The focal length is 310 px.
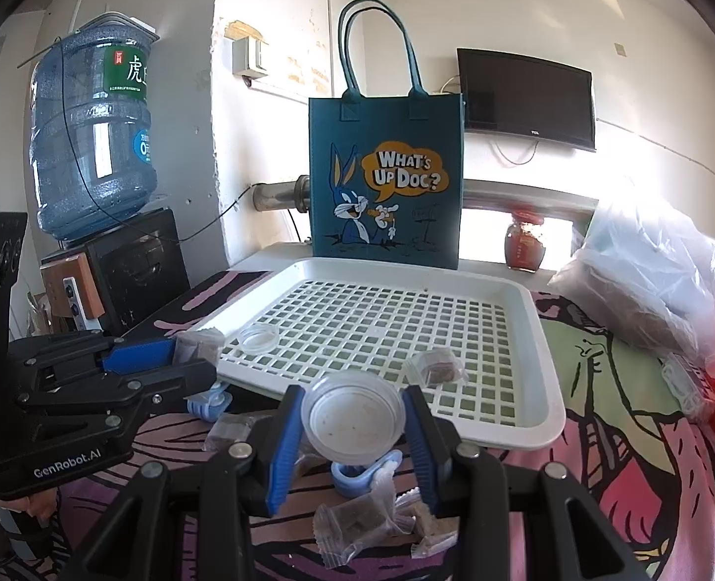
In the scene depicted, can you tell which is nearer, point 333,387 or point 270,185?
point 333,387

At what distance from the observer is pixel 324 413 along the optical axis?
11.4 centimetres

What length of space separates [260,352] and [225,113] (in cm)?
48.8

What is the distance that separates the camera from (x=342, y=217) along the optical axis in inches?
20.16

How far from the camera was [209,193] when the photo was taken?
1.690ft

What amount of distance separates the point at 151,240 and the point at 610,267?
28.57 inches

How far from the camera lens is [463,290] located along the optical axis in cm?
36.0

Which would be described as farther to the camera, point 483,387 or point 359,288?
point 359,288

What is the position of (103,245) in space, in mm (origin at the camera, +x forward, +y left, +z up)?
(342, 387, 79)

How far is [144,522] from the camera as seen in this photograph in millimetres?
39

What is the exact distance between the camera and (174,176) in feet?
1.687

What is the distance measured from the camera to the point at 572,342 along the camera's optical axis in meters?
0.275

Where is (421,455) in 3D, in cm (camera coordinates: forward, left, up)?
(8.1, -2.0, -5.0)

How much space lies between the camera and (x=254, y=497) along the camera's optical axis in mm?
59

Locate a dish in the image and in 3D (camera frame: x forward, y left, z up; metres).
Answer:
[355, 416], at (0.114, 0.001, -0.050)

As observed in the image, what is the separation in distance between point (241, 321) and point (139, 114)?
0.423m

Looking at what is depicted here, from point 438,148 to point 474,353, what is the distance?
32.5 cm

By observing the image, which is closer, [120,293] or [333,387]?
[333,387]
